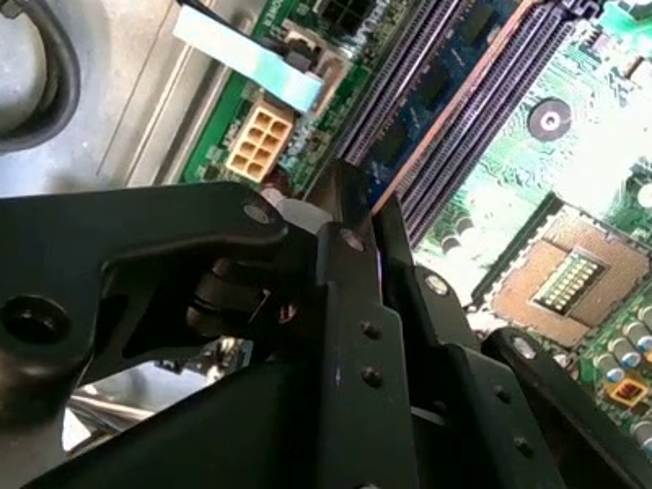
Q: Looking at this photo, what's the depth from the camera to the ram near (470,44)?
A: ~15.4 cm
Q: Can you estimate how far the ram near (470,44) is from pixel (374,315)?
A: ~8.6 cm
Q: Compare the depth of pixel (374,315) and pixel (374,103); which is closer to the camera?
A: pixel (374,315)
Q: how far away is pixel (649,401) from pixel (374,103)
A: ~15.2 cm
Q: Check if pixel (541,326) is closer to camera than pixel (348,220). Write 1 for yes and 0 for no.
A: 0
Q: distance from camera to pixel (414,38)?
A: ~15.2 cm
